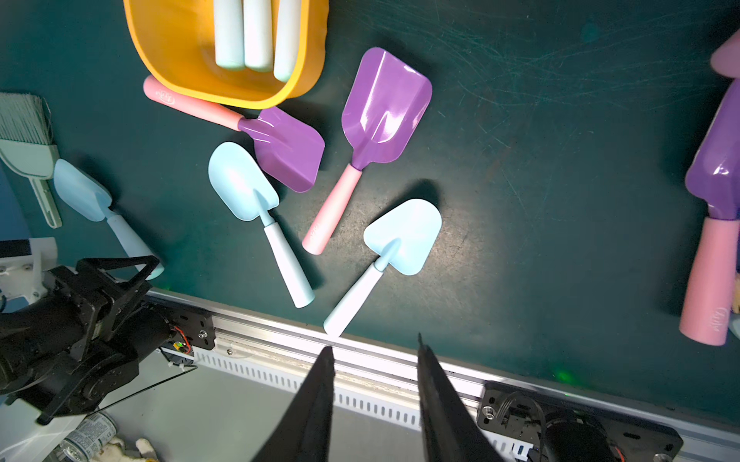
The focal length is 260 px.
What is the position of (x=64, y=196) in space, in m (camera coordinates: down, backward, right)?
(-0.029, -0.375, -0.442)

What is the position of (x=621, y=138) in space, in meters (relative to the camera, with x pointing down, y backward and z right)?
(-0.062, -0.214, 0.208)

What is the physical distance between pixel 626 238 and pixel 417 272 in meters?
0.192

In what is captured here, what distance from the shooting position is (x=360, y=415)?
0.401 m

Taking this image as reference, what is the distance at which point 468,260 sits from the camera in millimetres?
279

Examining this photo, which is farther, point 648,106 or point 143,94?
point 143,94

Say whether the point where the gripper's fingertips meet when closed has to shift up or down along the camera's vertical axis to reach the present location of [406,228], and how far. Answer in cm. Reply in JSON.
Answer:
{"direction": "up", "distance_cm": 4.2}

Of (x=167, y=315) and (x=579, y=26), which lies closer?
(x=579, y=26)

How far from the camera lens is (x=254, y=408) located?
46.4 centimetres

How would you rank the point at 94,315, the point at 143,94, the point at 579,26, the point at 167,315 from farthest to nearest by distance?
1. the point at 167,315
2. the point at 143,94
3. the point at 94,315
4. the point at 579,26

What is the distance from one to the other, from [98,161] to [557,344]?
624 mm

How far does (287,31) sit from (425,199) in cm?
18.3

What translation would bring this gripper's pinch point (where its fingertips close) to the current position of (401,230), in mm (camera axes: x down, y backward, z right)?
(-40, -178, 33)

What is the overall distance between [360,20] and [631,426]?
0.485m

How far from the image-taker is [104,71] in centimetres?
31.2

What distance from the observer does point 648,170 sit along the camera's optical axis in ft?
0.709

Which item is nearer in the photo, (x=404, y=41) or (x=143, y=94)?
(x=404, y=41)

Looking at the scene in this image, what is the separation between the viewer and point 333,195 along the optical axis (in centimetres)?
27.1

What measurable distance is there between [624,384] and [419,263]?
25.2 centimetres

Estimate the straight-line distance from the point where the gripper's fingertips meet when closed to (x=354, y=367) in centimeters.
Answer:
31.1

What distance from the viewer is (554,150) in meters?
0.228

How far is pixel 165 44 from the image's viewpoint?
0.234 meters

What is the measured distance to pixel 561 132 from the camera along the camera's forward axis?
222 millimetres

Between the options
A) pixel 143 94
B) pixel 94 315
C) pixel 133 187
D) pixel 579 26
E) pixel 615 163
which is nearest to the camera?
pixel 579 26

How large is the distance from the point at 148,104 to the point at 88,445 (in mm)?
754

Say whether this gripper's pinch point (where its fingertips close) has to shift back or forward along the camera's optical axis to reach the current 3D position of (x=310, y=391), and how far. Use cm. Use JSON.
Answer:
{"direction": "back", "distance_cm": 2.3}

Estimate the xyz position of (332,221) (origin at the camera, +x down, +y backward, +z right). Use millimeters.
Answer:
(2, -278, -40)
